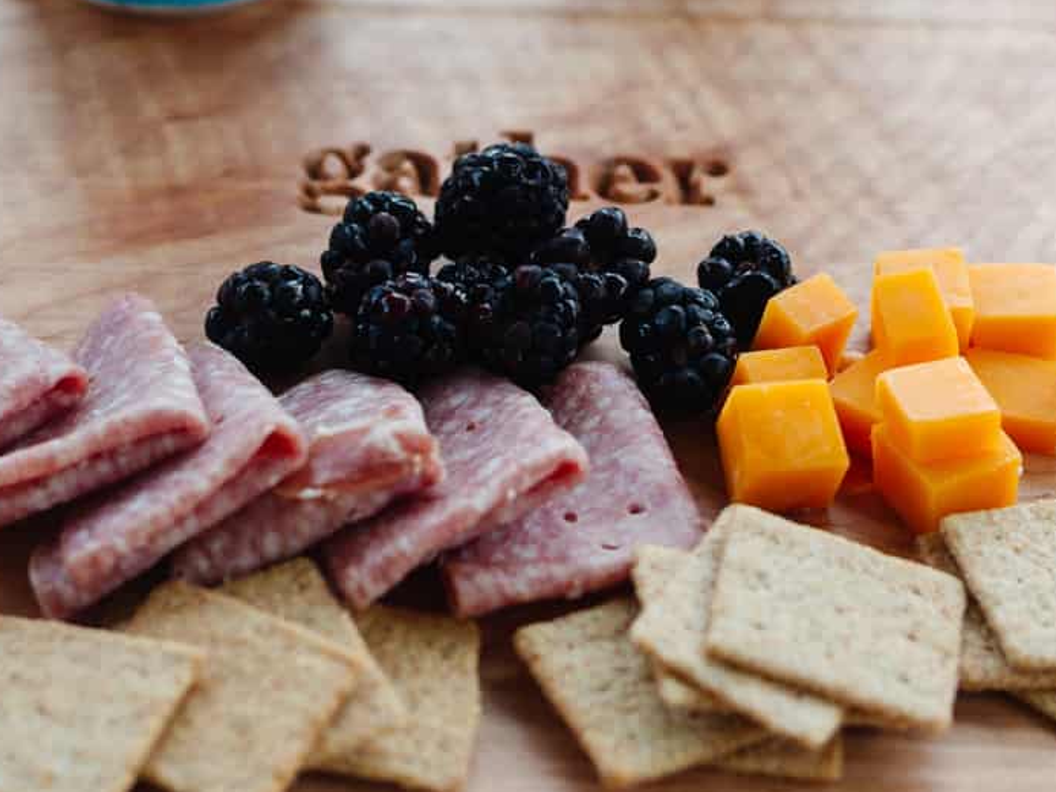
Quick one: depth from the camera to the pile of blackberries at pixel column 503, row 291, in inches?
26.3 in

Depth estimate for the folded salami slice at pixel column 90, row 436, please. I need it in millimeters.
623 mm

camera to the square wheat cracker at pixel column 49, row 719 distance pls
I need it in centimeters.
60.2 cm

